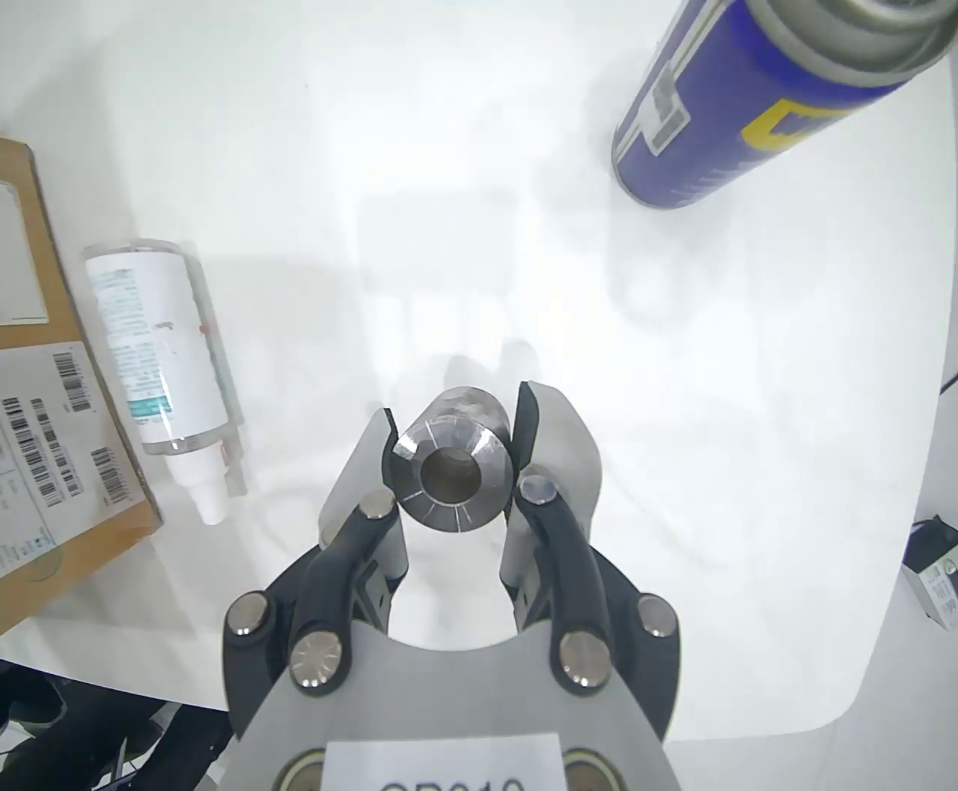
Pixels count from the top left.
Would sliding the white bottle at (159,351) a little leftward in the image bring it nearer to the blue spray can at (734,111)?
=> No
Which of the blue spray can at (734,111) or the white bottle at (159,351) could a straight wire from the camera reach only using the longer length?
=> The white bottle
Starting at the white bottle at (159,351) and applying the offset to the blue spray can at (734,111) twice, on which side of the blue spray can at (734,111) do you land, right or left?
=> Right
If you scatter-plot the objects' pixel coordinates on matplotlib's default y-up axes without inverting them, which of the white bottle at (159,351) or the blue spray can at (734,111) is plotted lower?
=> The blue spray can
